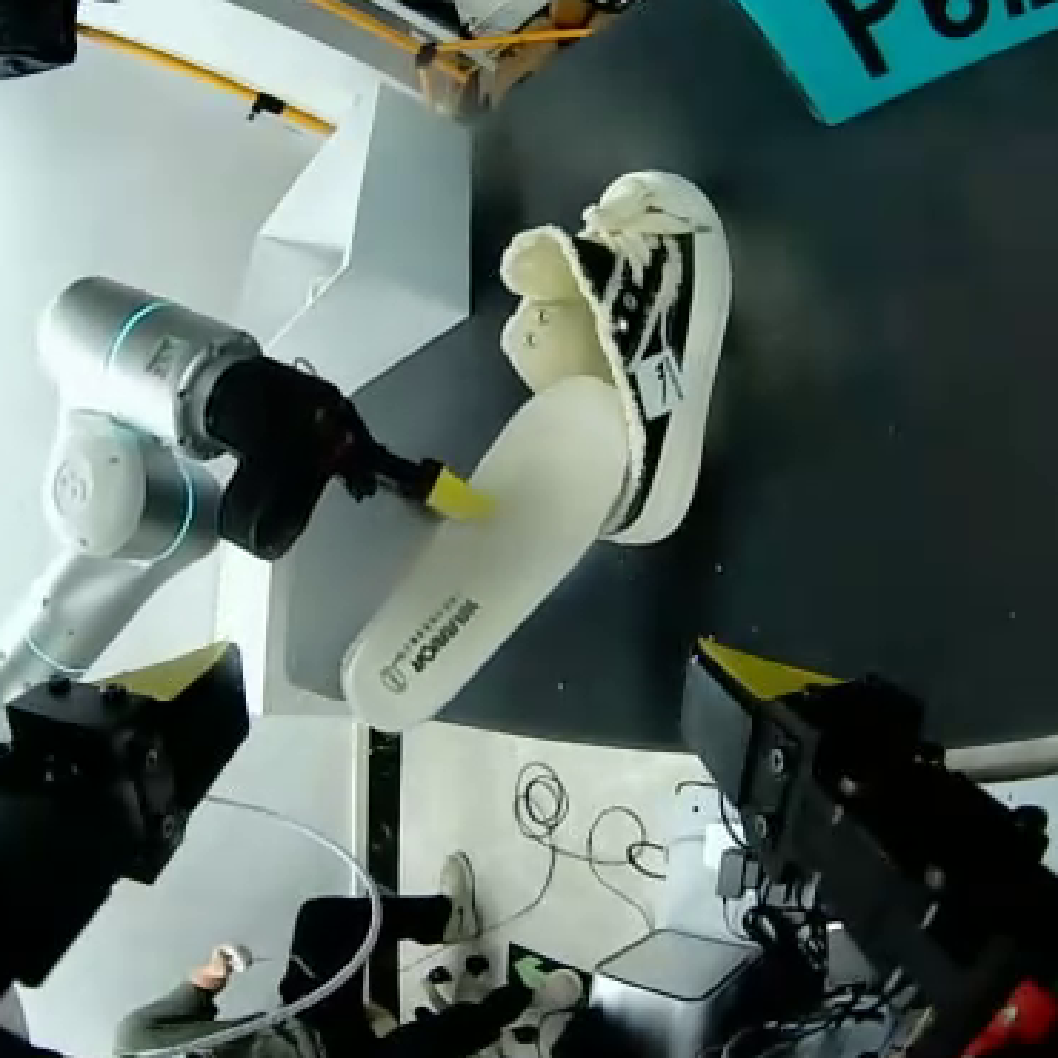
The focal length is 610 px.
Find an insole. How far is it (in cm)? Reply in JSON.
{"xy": [553, 470], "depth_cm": 34.2}
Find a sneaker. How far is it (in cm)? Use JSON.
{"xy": [621, 298], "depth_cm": 32.2}
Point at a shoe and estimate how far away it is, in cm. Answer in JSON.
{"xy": [456, 870], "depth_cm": 139.2}
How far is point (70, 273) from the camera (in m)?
1.41
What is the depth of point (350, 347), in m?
0.65
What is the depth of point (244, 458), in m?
0.34
